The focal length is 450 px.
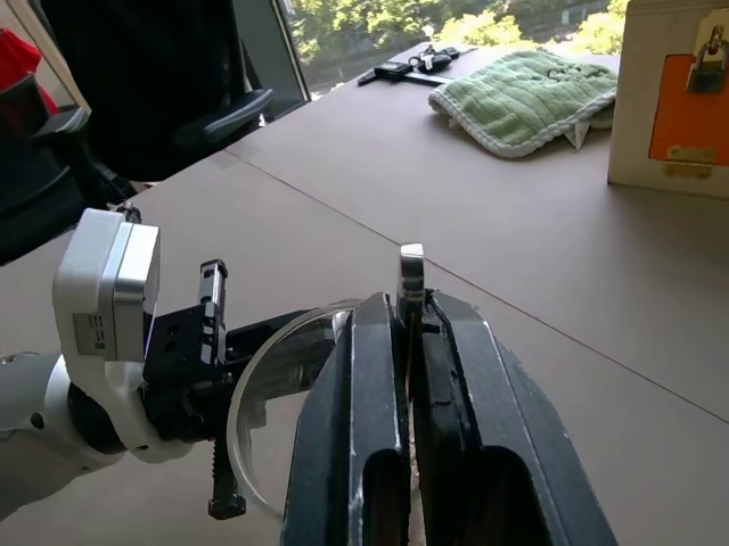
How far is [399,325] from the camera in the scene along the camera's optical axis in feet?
0.264

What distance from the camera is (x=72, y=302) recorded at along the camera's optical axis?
13.1 cm

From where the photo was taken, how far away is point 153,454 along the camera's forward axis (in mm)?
173

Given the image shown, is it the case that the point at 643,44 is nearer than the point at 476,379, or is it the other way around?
the point at 476,379

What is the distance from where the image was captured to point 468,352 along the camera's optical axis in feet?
0.230

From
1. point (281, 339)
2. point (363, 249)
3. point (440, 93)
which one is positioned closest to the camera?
point (281, 339)

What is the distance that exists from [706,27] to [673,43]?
16mm

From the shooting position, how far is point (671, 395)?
0.210 m

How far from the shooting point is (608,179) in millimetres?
350

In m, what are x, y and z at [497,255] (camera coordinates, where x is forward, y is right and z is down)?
(0.312, 0.094, -0.016)

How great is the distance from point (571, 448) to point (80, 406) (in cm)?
16.9

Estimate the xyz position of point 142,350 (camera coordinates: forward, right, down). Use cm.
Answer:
(14.5, -6.9, 2.3)

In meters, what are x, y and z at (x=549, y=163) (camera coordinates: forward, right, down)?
(0.391, 0.163, -0.100)

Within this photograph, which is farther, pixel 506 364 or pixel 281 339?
pixel 281 339

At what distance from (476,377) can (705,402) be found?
0.200 m

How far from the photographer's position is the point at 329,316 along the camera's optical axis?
0.158 metres

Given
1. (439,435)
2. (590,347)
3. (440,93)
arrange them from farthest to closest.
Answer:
(440,93) → (590,347) → (439,435)

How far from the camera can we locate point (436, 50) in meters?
0.635

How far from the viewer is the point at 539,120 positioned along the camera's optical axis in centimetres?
41.2

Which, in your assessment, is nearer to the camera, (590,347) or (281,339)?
(281,339)

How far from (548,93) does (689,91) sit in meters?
0.159

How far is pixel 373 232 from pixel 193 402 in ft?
0.747
